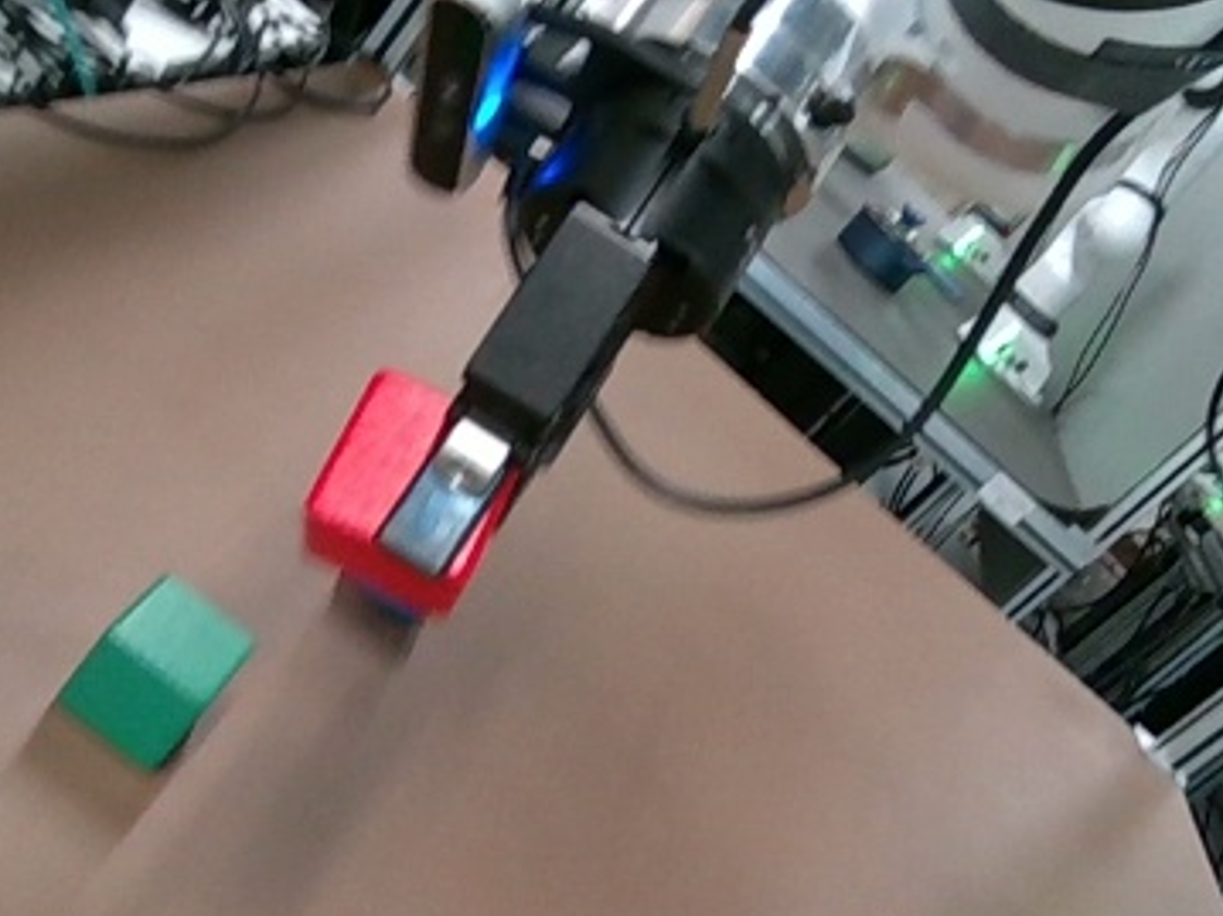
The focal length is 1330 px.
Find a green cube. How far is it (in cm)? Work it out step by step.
Pixel: (158, 672)
Endpoints: (102, 741), (209, 605)
Size in the image = √((209 - 102)² + (741 - 605)²) = 173 px
Physical size ≈ 7.0 cm
Distance = focal length × physical size / size in the image = 1330 × 7.0 / 173 = 53.8 cm
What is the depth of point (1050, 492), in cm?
237.5
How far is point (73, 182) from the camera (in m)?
0.872
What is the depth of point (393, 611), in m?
0.756
